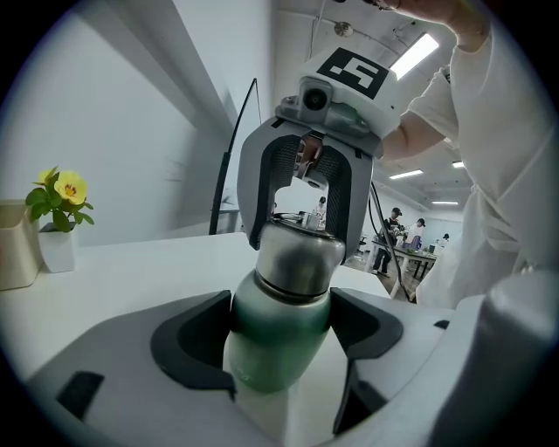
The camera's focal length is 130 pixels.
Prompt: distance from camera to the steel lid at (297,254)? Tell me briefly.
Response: 7.1 cm, roughly.

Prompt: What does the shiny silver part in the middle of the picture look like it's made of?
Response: Brushed metal, probably steel

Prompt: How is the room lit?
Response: Brightly, by white ceiling lights

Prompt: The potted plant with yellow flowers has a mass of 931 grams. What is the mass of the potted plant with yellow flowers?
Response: The potted plant has a mass of 931 grams.

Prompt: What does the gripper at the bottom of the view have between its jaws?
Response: It is holding a rounded green container with a silver top.

